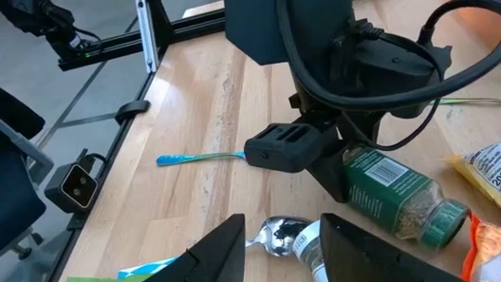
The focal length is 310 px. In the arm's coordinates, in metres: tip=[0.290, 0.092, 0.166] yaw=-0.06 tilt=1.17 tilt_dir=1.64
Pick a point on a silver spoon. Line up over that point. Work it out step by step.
Silver spoon: at (279, 234)
Going straight down, the gripper lands: below the picture
Error right in the picture ≈ -0.029 m
Error up in the picture ≈ 0.092 m
Picture right, in the arm's axes = (cos(yaw), sin(yaw)) = (cos(-0.06), sin(-0.06)) = (0.998, -0.060)
Picture up, in the arm's axes = (-sin(yaw), cos(yaw)) = (0.060, 0.998)
Move = error right × picture right + error up × picture up = -0.029 × (0.998, -0.060) + 0.092 × (0.060, 0.998) = (-0.023, 0.094) m
Goal = tip + move = (0.290, 0.092) + (-0.023, 0.094) = (0.267, 0.186) m
Distance to move = √((-0.023)² + 0.094²) = 0.097 m
Lined up to begin with (within 0.02 m)? 0.097 ≥ 0.02, so no
